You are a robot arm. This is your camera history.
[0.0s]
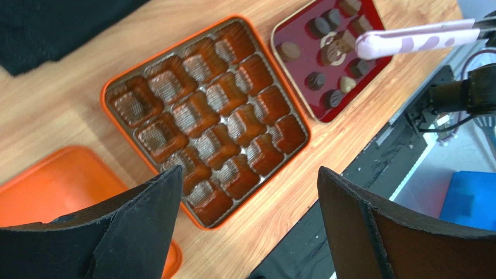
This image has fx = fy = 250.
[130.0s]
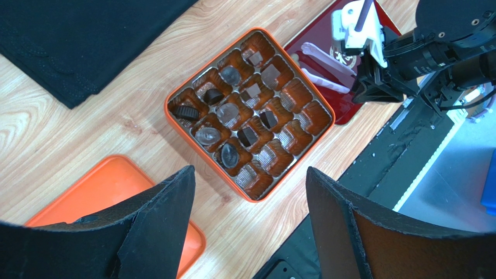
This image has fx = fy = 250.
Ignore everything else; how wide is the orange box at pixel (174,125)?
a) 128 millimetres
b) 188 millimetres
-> b
